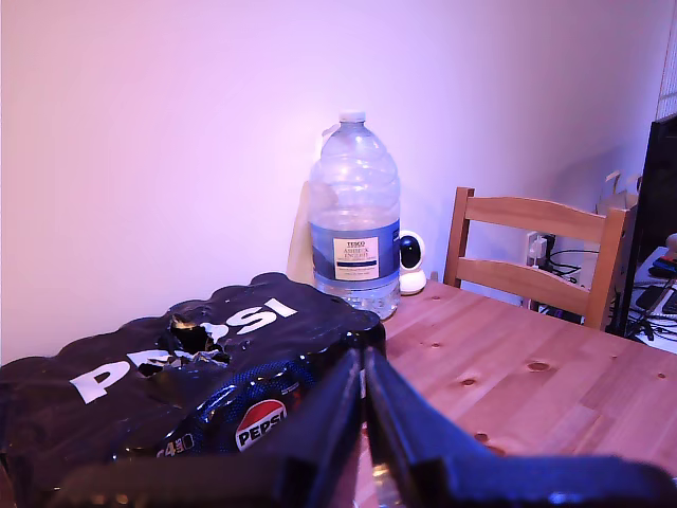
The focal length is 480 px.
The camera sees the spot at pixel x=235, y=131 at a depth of 0.693m.
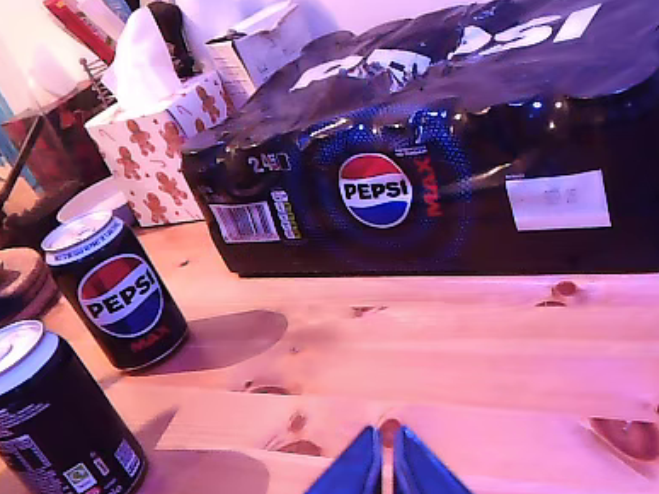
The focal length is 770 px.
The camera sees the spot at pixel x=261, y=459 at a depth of 0.459m.
